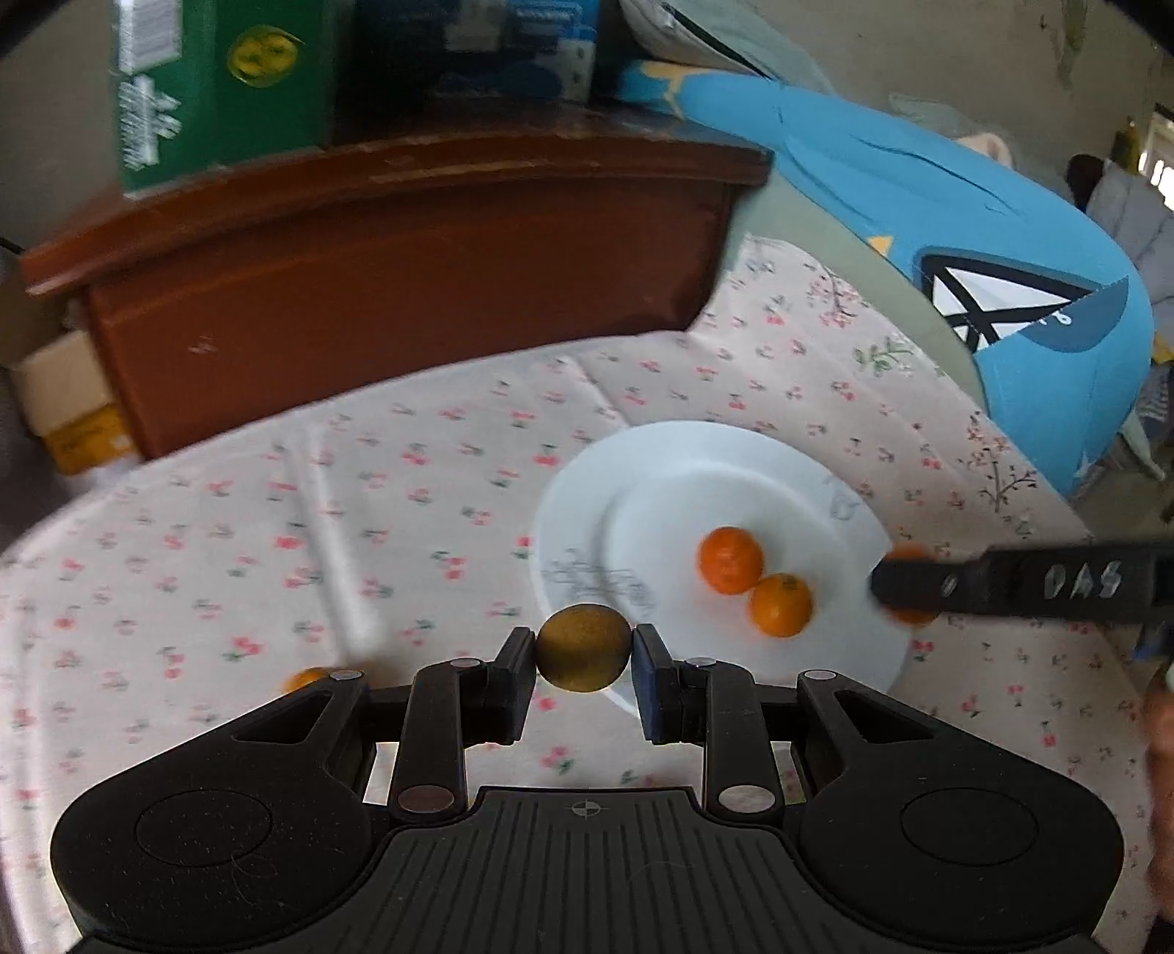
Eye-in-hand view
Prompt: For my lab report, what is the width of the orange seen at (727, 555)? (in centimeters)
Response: roughly 3.1 cm

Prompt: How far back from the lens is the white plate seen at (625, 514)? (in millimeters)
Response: 292 mm from the camera.

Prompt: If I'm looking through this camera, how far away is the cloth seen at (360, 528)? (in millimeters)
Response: I'd estimate 268 mm.

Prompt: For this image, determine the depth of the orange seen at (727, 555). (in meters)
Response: 0.252 m from the camera.

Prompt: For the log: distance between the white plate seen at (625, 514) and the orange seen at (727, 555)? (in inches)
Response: They're about 2.5 in apart.

